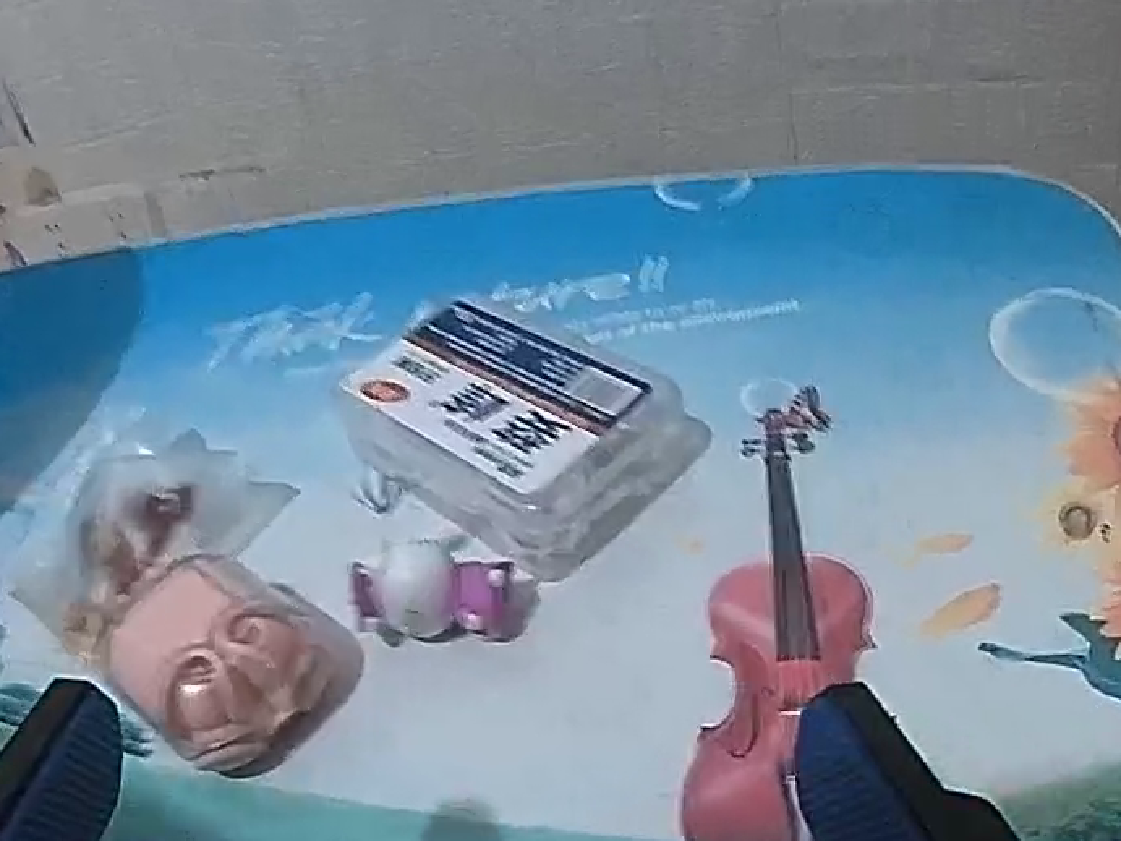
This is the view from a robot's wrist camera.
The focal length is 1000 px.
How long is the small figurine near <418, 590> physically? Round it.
Approximately 4cm.
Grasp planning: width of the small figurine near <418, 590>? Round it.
I'd estimate 2cm.
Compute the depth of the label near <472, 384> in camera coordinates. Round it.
Roughly 24cm.
